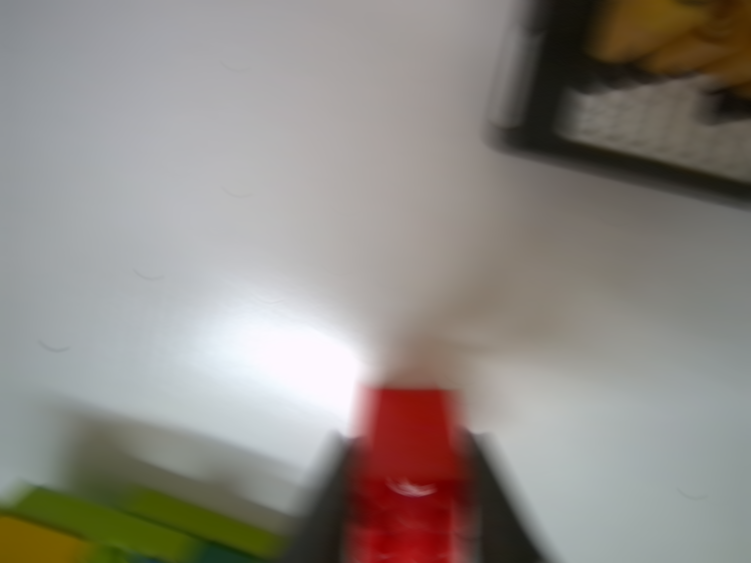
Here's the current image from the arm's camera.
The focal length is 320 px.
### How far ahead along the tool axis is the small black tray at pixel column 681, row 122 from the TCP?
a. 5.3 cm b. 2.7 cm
b. 2.7 cm

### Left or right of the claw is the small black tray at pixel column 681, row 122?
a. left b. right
b. right

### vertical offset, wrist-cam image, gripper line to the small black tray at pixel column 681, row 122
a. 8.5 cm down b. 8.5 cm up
b. 8.5 cm up

